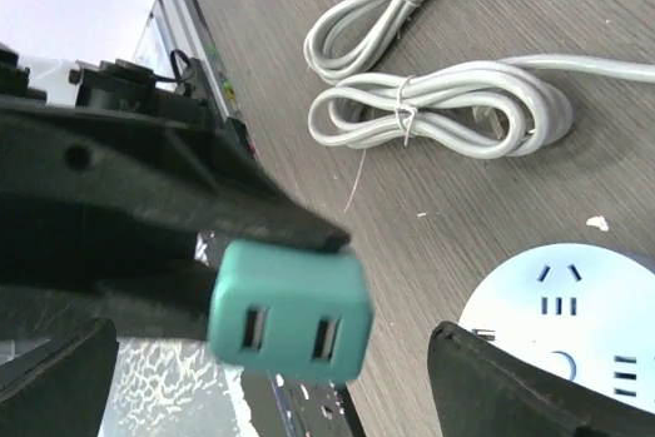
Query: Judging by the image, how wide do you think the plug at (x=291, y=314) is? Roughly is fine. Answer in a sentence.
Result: A grasp on the plug at (x=291, y=314) requires a jaw opening of about 4 cm.
